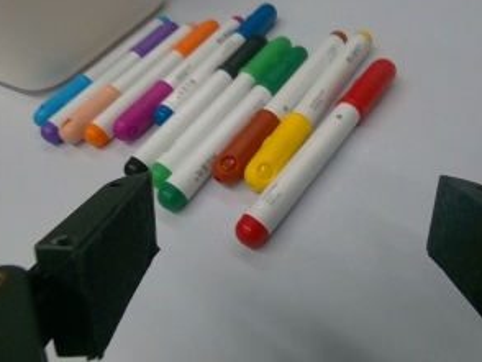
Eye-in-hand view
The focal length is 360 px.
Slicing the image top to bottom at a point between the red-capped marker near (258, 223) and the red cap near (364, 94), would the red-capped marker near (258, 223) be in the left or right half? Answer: left
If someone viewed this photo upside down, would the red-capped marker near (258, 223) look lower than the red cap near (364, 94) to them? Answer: no
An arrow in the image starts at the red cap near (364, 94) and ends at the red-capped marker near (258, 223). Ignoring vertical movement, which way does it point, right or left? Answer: left
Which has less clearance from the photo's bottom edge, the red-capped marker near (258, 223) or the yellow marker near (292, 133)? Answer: the red-capped marker
